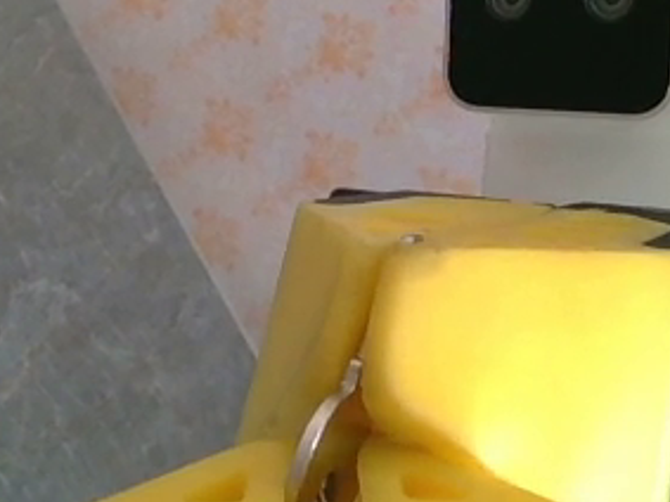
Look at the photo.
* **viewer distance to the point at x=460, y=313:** 87 mm
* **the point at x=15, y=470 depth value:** 464 mm
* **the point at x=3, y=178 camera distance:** 557 mm
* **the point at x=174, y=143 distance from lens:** 784 mm
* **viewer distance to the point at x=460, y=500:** 80 mm
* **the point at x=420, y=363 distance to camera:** 86 mm
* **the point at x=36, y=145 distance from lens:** 599 mm
